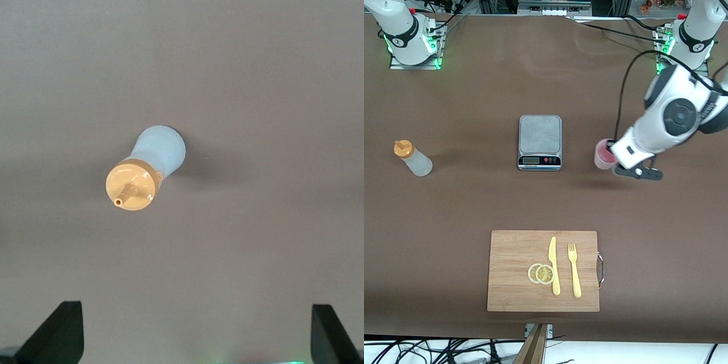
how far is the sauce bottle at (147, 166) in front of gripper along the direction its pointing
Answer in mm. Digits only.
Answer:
254
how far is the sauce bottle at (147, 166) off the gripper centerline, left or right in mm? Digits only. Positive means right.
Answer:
-70
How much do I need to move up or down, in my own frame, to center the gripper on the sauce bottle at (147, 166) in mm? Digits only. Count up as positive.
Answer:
35
